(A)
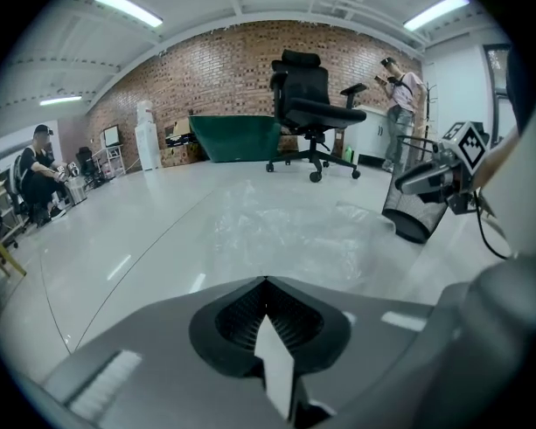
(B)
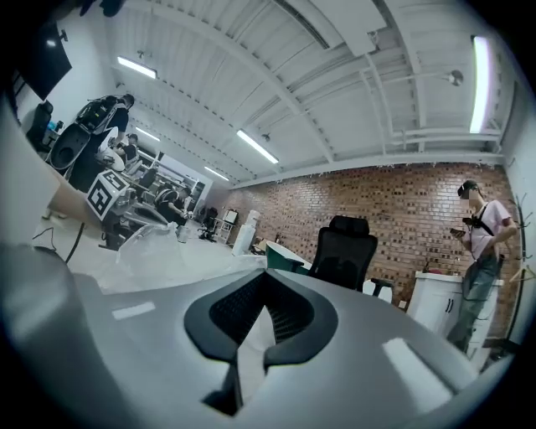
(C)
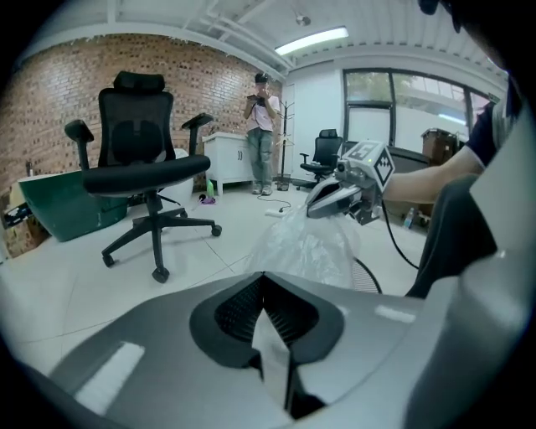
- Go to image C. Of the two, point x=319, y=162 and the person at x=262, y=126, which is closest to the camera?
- The person at x=262, y=126.
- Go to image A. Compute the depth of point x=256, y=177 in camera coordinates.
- Roughly 32.7 in.
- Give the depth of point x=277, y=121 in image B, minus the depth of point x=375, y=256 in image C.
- 66.5 in.
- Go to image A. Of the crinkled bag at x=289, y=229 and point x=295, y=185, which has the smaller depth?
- The crinkled bag at x=289, y=229.
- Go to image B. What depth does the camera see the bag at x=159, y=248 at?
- Roughly 7.9 in.
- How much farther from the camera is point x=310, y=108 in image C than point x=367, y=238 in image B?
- 47.0 in.
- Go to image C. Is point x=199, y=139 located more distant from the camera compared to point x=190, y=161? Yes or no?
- Yes.
